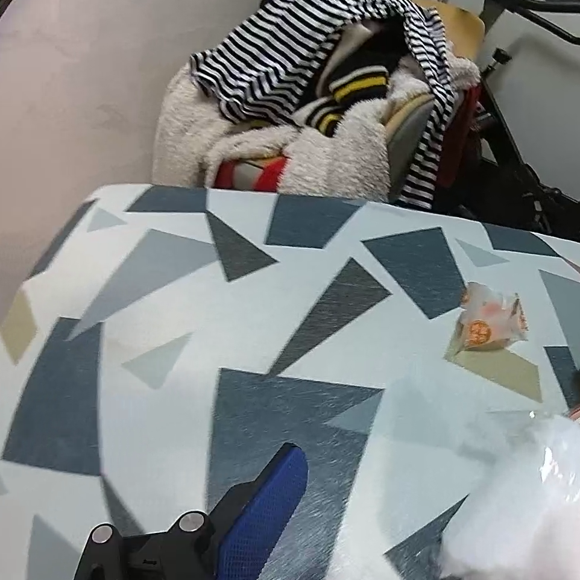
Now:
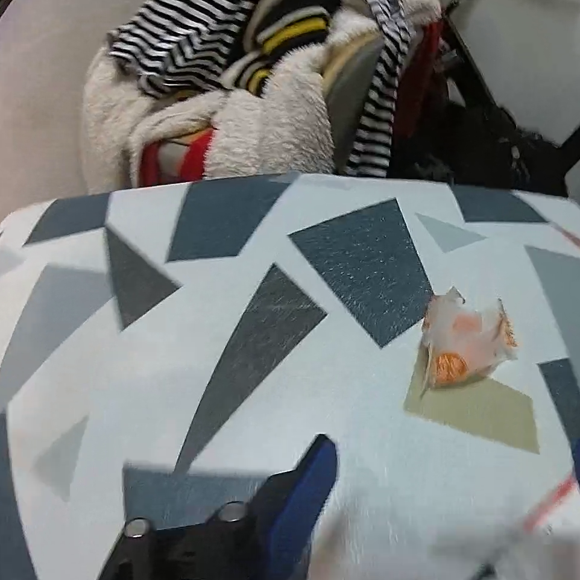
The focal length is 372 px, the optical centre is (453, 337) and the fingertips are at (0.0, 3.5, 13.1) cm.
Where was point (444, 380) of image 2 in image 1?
[474, 342]
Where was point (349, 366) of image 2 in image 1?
[406, 327]
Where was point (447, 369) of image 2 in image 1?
[477, 333]
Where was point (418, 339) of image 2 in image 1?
[456, 318]
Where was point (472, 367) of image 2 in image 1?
[495, 336]
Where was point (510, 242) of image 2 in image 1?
[527, 266]
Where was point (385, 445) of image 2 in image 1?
[429, 379]
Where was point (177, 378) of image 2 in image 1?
[272, 319]
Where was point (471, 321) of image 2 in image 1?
[496, 302]
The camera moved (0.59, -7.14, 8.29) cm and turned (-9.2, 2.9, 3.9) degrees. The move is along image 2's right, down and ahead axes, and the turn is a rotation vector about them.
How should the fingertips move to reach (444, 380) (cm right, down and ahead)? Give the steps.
Match in image 1: (474, 342)
Lens distortion: small
Corrected for the turn = (474, 342) rotated by (9.2, -2.9, -3.9) degrees = (453, 281)
Parallax in y = 281 - 380 = -99 px
Pixels from centre = 281 - 337 = -56 px
Depth = (focal length · move down - pixels from centre · move ahead) / parallax = (372 · (-7.14) - (-56) · 8.29) / (-99) = (-2656.08 - (-464.24)) / (-99) = -2191.84 / (-99) = 22.1 cm
Right of the camera = (x - centre x) · depth / focal length = (444 - 453) · 22.1 / 372 = -0.5 cm
Down from the camera = (y - centre y) · depth / focal length = (380 - 337) · 22.1 / 372 = 2.6 cm
Offset = (right, down, depth) - fingertips = (-0.5, 2.6, 22.1) - (0.0, 3.5, 13.1) = (-0.5, -0.9, 9.0) cm
Between the fingers? no
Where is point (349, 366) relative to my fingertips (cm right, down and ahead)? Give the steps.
Match in image 1: (406, 327)
Lens distortion: small
Corrected for the turn = (406, 327) rotated by (9.2, -2.9, -3.9) degrees = (383, 270)
Parallax in y = 270 - 366 = -96 px
Pixels from centre = 270 - 337 = -67 px
Depth = (focal length · move down - pixels from centre · move ahead) / parallax = (372 · (-7.14) - (-67) · 8.29) / (-96) = (-2656.08 - (-555.43)) / (-96) = -2100.65 / (-96) = 21.9 cm
Right of the camera ≈ -6.3 cm
Down from the camera ≈ 1.8 cm
Offset = (right, down, depth) - fingertips = (-6.3, 1.8, 21.9) - (0.0, 3.5, 13.1) = (-6.3, -1.7, 8.8) cm
Between the fingers? no
